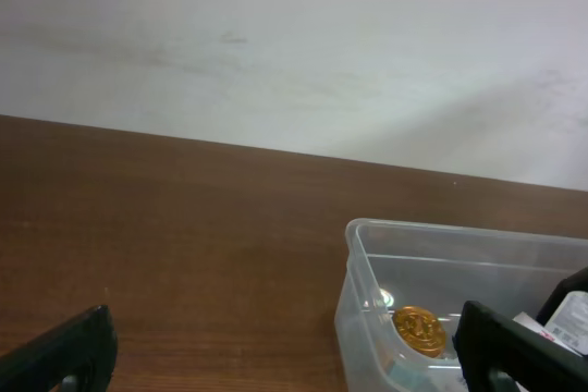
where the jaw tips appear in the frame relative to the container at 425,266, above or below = below
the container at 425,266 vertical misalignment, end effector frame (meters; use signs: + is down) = 0.11
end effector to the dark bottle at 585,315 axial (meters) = 0.16
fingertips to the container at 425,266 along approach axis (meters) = 0.17
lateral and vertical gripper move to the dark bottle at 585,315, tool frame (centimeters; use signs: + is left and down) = (-26, 15)
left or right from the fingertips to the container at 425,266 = right
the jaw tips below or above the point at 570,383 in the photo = above
